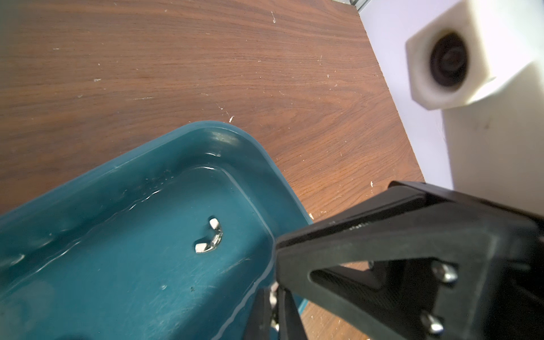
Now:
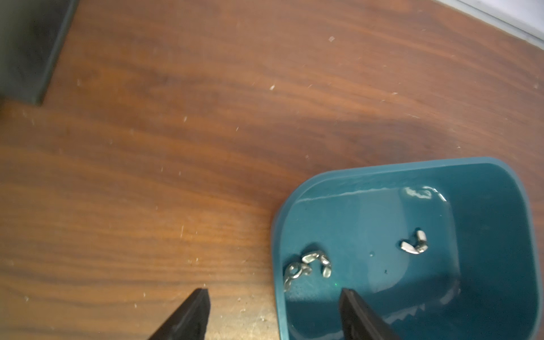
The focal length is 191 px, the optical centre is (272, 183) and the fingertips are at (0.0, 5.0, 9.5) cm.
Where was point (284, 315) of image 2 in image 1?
out of view
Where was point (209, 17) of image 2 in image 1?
out of view
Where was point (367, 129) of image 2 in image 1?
[72, 144]
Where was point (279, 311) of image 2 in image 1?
out of view
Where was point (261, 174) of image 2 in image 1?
out of view
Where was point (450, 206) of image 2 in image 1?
[230, 175]
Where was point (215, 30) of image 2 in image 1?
out of view
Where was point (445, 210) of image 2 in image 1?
[232, 181]
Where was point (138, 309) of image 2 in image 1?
out of view
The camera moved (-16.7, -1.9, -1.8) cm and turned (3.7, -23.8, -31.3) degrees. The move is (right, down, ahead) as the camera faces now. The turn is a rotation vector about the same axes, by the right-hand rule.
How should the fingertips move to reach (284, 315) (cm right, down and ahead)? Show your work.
Match in image 1: out of view, so can't triangulate
Estimated depth ≈ 12.6 cm
Right of the camera ≈ 0.8 cm
Down from the camera ≈ 8.1 cm
Offset = (right, down, depth) - fingertips = (0.8, 8.1, 12.6) - (0.0, 5.0, 9.5) = (0.8, 3.1, 3.1) cm
If I closed now, would that point be between the fingertips? no
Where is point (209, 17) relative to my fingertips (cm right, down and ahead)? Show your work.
Match in image 1: out of view, so can't triangulate
Estimated depth ≈ 19.3 cm
Right of the camera ≈ -6.4 cm
Down from the camera ≈ -15.8 cm
Offset = (right, down, depth) - fingertips = (-6.4, -15.8, 19.3) - (0.0, 5.0, 9.5) = (-6.4, -20.8, 9.8) cm
If I closed now, would that point be between the fingertips? no
